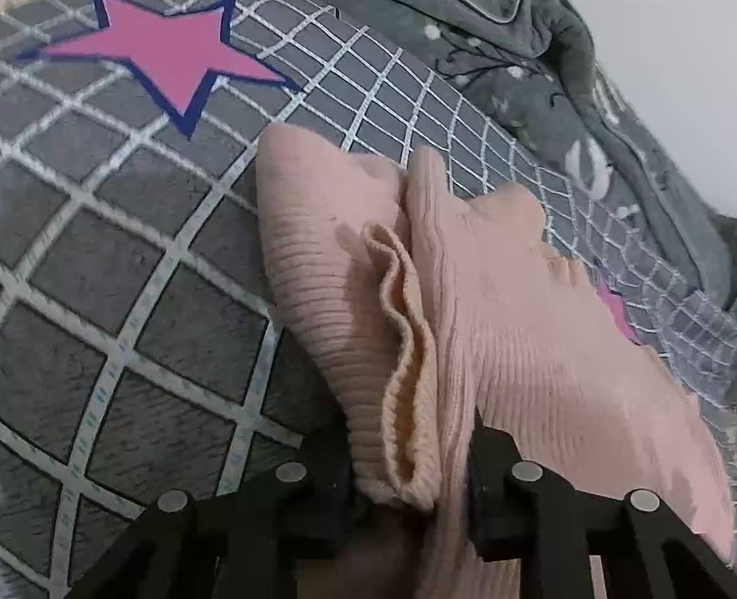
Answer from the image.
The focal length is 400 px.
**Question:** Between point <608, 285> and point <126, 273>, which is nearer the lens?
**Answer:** Point <126, 273>.

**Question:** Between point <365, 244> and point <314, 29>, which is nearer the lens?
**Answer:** Point <365, 244>.

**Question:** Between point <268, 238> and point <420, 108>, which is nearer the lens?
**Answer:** Point <268, 238>.

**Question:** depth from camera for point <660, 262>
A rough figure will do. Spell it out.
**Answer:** Four hundred sixty-four millimetres.

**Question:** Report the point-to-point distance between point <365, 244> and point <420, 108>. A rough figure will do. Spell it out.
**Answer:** Two hundred fifty-seven millimetres.

